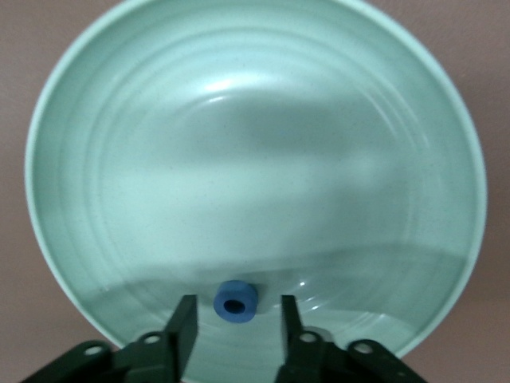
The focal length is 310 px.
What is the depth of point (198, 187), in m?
0.15
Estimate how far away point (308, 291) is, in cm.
16.5
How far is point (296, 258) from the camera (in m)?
0.16
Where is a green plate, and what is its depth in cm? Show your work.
Position in the image: (119, 120)
Opposite edges: (26, 191), (486, 191)
Size in pixels = 486 − 26 = 460 px
Physical size ≈ 19.1 cm
Distance from the camera = focal length × physical size / size in pixels = 310 × 19.1 / 460 = 12.9 cm
